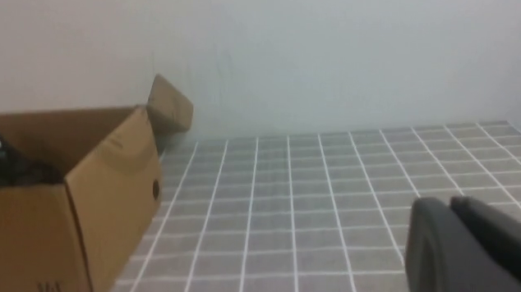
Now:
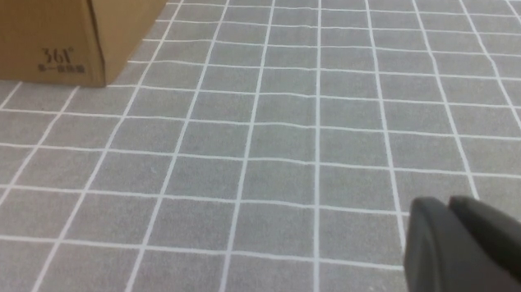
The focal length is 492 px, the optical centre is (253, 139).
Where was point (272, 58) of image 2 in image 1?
[252, 267]
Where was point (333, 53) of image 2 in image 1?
[308, 256]
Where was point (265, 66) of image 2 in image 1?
[246, 275]
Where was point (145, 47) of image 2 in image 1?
[131, 265]
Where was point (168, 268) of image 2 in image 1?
out of view
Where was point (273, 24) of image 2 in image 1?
[251, 231]
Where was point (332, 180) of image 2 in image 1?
out of view
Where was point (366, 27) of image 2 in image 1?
[336, 227]
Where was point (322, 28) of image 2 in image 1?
[296, 231]
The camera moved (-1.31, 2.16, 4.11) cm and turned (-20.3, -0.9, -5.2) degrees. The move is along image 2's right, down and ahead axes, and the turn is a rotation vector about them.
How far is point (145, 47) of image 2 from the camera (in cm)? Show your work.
Same point in image 1: (131, 265)
Lens distortion: small
Without the rotation = (131, 265) rotated by (20.3, 0.9, 5.2) degrees = (139, 77)
Parallax in y = 77 - 47 = 30 px
Pixels from centre = 77 - 139 = -62 px
Depth = (focal length * move down - pixels from centre * move ahead) / parallax = (492 * 2.16 - (-62) * 4.11) / 30 = (1062.72 - (-254.82)) / 30 = 1317.54 / 30 = 43.9 cm
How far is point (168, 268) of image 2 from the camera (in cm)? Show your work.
Same point in image 1: out of view, so can't triangulate
Depth by eye: about 26.4 cm
